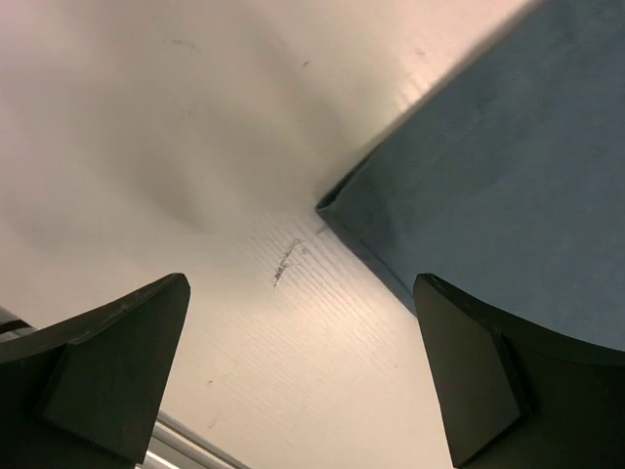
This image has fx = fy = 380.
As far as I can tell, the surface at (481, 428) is 9.0 cm from the camera.
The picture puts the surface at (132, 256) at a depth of 17.2 cm.
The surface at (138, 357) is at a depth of 10.8 cm.
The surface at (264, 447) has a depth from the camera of 22.9 cm.
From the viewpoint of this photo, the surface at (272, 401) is 21.3 cm away.
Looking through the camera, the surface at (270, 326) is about 19.0 cm away.
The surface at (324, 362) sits 20.1 cm from the camera.
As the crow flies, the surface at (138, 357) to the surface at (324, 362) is 11.2 cm.
